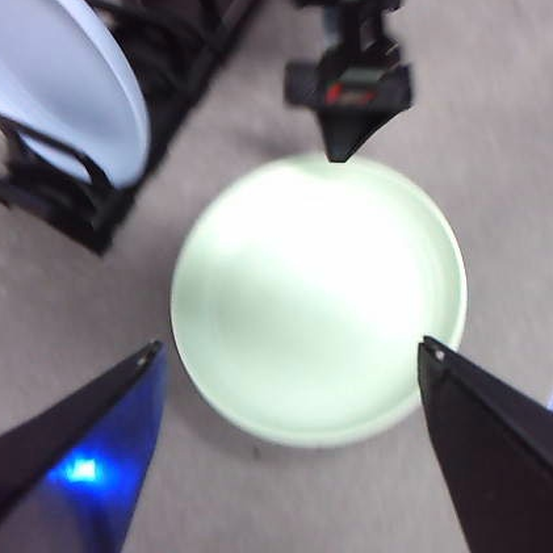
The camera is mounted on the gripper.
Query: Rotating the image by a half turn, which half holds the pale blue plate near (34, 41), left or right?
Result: right
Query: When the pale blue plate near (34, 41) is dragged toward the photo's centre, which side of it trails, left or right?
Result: left
